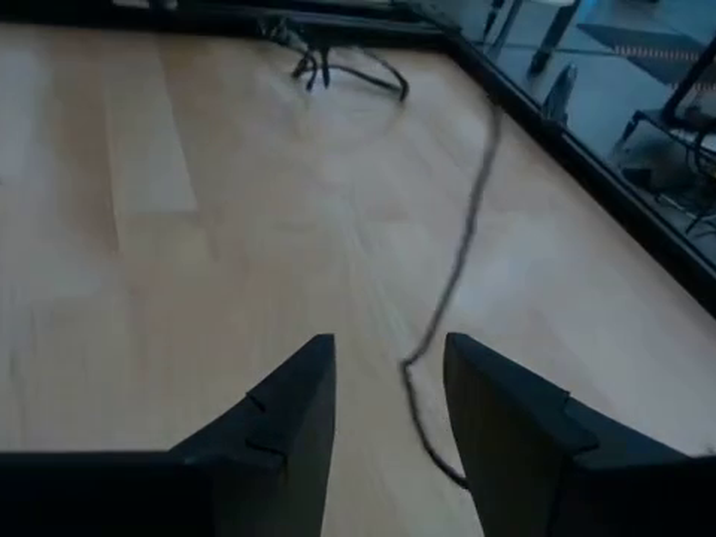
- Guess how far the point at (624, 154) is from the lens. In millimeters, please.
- 2358 mm
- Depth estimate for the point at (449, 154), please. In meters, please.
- 0.379 m
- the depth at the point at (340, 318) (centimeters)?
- 24.0 cm
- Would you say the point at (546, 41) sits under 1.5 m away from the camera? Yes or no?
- no
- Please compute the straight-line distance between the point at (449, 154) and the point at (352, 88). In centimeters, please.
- 10.6 cm
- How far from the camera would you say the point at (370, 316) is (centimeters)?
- 24.6 cm
